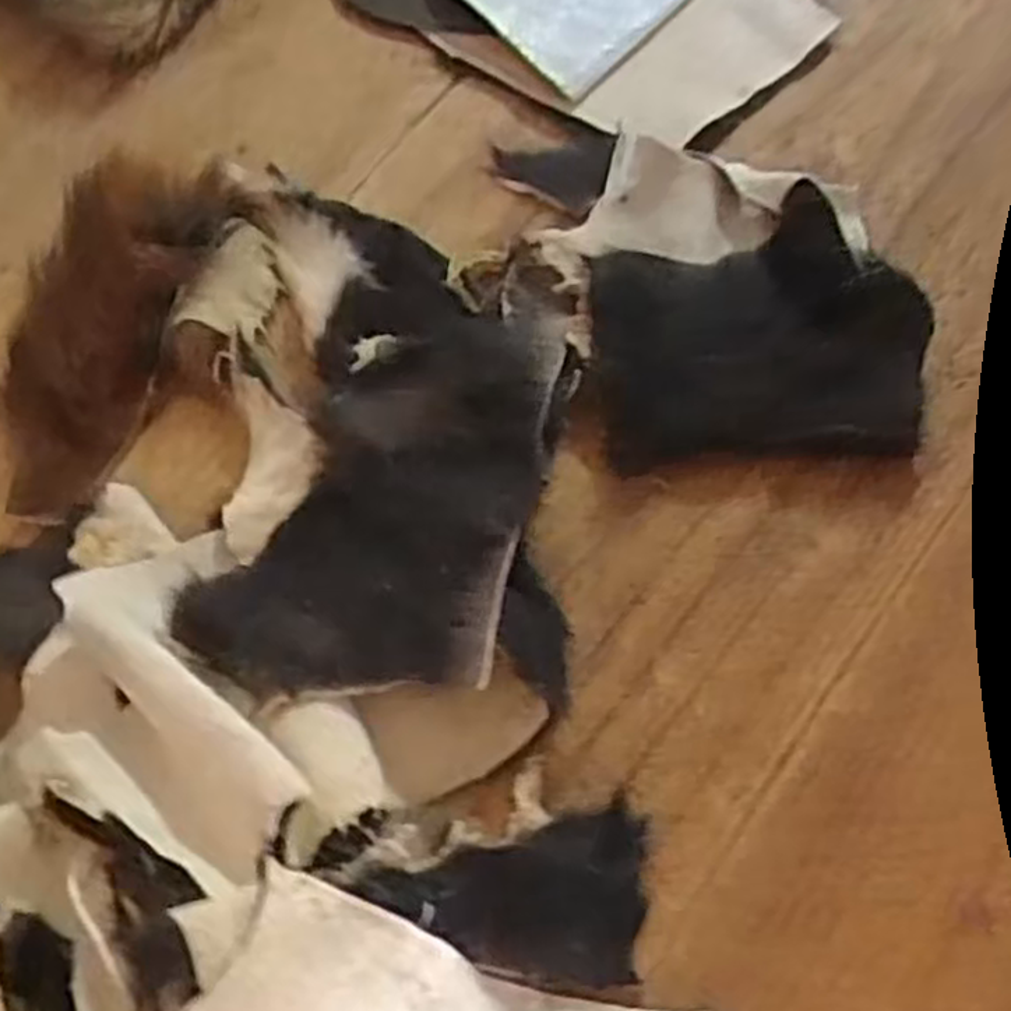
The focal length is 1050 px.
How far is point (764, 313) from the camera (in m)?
0.431
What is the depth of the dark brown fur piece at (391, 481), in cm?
42.4
